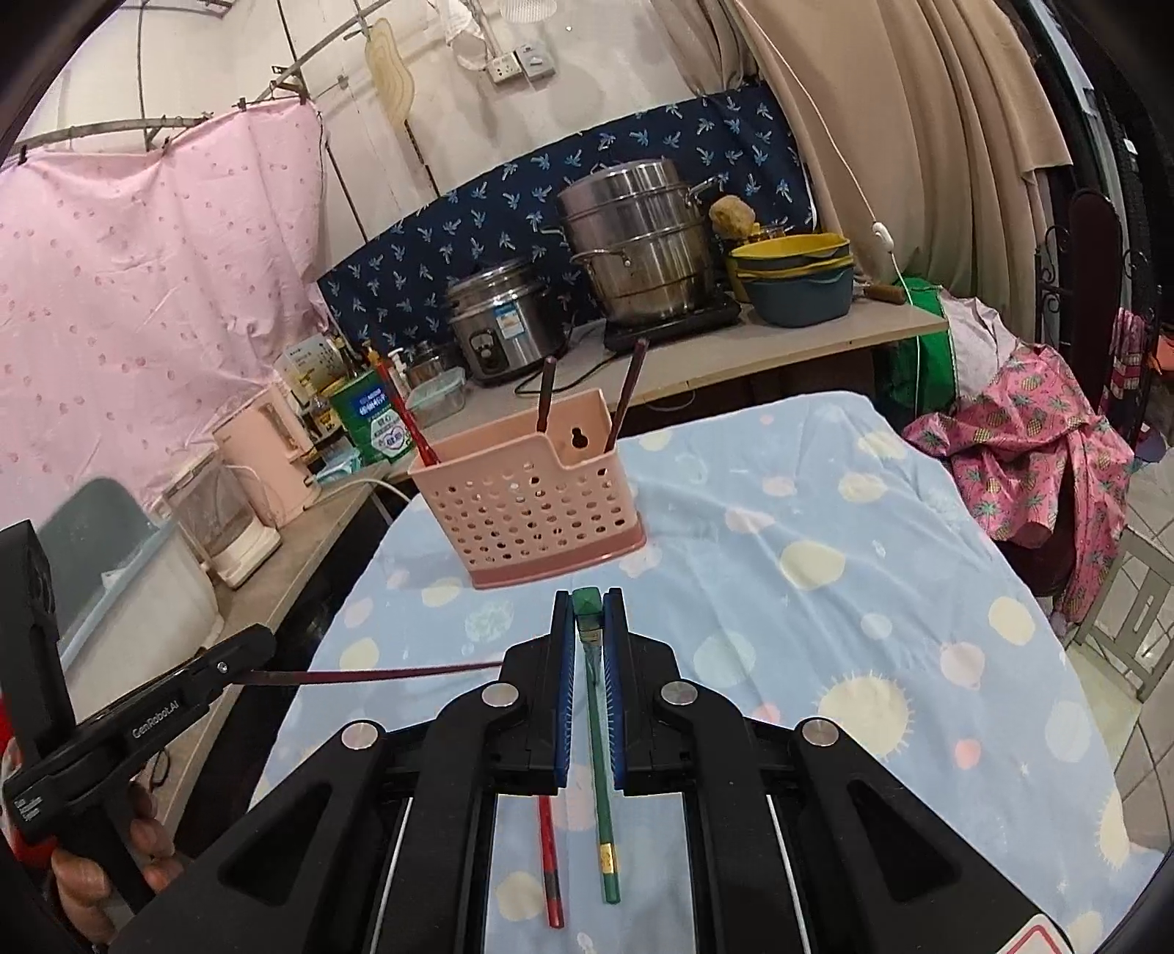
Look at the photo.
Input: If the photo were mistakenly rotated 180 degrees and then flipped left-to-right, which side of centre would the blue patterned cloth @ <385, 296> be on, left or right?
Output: left
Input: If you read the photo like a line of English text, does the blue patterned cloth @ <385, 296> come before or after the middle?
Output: before
